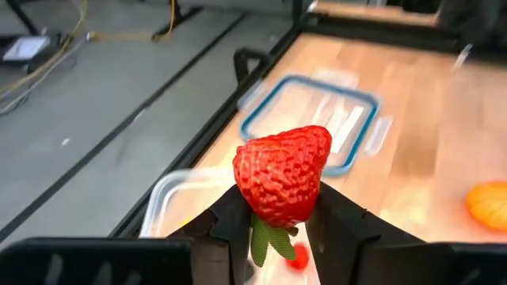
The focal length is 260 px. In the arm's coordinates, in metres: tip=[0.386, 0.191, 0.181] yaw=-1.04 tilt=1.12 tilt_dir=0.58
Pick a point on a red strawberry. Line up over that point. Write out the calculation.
Red strawberry: at (282, 174)
Going straight down, the gripper lands at: (279, 189)
Offset right in the picture ~ 0.001 m
Offset up in the picture ~ -0.018 m (measured in the arm's xy plane; from this camera angle, the point appears above the landing spot)
Picture right, in the arm's axes = (cos(yaw), sin(yaw)) = (cos(-1.04), sin(-1.04)) = (0.506, -0.862)
Picture up, in the arm's axes = (-sin(yaw), cos(yaw)) = (0.862, 0.506)
Move = offset right * picture right + offset up * picture up = 0.001 * (0.506, -0.862) + (-0.018) * (0.862, 0.506) = (-0.015, -0.010) m
Target = tip + move = (0.386, 0.191) + (-0.015, -0.010) = (0.371, 0.181) m
Length of the move = sqrt((-0.015)**2 + (-0.010)**2) = 0.018 m
Lined up to begin with (within 0.02 m)? 0.018 < 0.02, so yes
